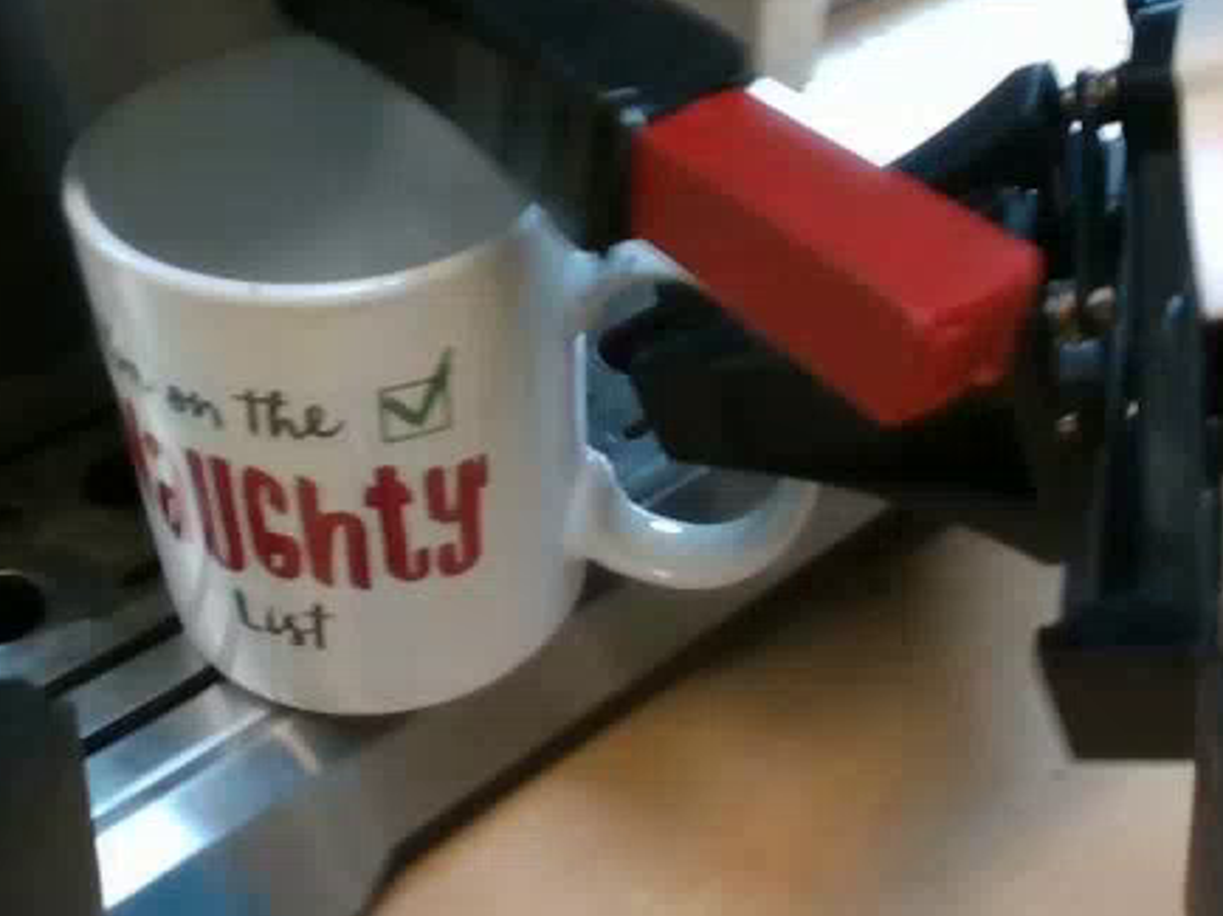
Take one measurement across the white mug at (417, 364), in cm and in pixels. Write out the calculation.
Physical span ~ 12.0 cm
Edges: (284, 40), (536, 650)
Span in pixels = sqrt((536 - 284)**2 + (650 - 40)**2) = 660 px
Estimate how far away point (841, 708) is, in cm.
38.9
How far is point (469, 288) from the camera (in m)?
0.26
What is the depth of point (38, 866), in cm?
11.0
